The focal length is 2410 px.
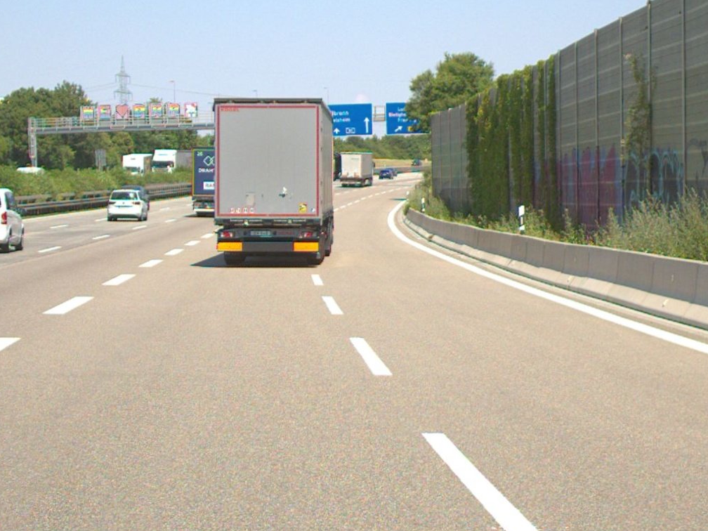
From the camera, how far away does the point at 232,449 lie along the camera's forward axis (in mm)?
15157

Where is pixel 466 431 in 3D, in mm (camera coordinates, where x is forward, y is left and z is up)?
(16496, -767, -1131)

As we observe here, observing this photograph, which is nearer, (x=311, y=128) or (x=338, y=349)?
(x=338, y=349)

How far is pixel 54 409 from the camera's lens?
18022mm

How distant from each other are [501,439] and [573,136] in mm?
49918

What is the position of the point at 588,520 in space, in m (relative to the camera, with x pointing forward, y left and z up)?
(11.91, -1.16, -1.25)

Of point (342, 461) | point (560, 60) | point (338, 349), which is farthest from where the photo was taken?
point (560, 60)

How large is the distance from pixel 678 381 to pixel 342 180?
34.3 m

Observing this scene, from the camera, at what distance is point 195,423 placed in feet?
55.6

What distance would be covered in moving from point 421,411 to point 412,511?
5945 mm

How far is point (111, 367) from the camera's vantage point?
22.6m

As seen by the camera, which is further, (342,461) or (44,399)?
(44,399)

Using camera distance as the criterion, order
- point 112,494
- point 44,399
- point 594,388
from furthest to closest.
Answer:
point 594,388, point 44,399, point 112,494

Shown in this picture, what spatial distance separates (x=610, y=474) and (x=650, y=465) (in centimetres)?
49

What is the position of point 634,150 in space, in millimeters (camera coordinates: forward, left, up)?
(53540, -6250, 2544)

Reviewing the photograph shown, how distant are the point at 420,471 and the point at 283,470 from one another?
0.80m

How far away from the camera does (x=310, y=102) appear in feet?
183

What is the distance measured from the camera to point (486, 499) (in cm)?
1273

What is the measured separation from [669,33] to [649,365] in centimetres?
2580

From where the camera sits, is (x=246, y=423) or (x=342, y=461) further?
(x=246, y=423)

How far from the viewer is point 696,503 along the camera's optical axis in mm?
12588

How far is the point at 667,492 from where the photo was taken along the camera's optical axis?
1306 centimetres

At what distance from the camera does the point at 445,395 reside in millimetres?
19623
